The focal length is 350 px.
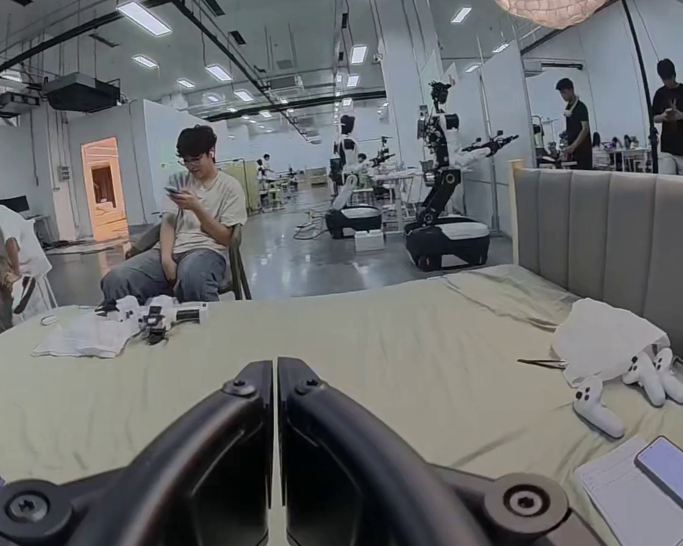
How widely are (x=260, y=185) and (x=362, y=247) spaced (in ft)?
14.45

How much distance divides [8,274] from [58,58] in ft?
22.79

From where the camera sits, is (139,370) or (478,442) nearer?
(478,442)

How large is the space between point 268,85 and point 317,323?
8099 millimetres

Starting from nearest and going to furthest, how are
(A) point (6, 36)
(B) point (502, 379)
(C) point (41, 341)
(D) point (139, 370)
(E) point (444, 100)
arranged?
1. (B) point (502, 379)
2. (D) point (139, 370)
3. (C) point (41, 341)
4. (E) point (444, 100)
5. (A) point (6, 36)

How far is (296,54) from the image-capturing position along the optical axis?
300.06 inches

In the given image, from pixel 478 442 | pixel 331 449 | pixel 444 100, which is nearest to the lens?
pixel 331 449

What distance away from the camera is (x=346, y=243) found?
421.4 cm

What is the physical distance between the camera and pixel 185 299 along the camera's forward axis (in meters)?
1.32

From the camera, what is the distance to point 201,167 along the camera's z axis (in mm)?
1667

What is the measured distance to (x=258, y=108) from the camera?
7.06 metres

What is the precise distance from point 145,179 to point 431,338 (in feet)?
23.79

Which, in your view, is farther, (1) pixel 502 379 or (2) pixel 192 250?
(2) pixel 192 250

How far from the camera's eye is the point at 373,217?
13.640 feet

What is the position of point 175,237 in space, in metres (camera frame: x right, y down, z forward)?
(-0.835, -0.161, 1.626)

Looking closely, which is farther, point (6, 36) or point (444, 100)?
point (6, 36)

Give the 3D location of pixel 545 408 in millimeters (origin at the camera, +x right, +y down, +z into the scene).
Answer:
(368, 251, 541)

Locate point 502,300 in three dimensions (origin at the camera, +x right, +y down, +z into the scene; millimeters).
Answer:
(478, 94, 981)

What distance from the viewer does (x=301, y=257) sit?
3.89m

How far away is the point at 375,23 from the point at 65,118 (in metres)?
7.18

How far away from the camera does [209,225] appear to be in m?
1.67

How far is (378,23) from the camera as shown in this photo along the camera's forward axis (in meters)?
5.26

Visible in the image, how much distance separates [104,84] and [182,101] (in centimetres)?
201.8
